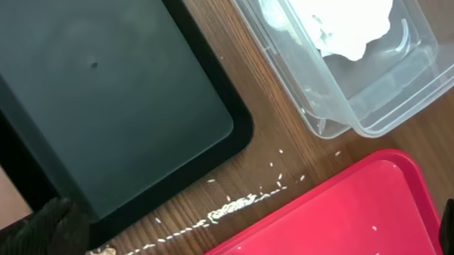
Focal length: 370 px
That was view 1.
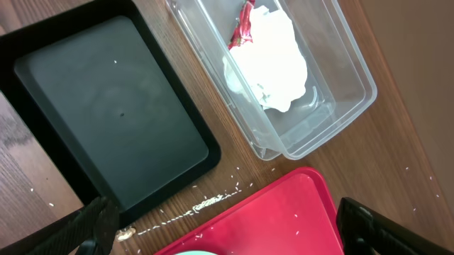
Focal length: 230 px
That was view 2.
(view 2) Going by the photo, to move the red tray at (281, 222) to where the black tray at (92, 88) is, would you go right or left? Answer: Left
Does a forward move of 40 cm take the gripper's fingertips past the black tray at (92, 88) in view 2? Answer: Yep
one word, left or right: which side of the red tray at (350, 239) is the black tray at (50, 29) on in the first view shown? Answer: Left
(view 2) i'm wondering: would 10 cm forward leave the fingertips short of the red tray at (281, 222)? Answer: Yep
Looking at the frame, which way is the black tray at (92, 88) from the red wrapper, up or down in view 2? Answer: Down
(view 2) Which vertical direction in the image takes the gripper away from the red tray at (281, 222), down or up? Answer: Up
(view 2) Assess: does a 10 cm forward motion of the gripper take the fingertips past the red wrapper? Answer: Nope
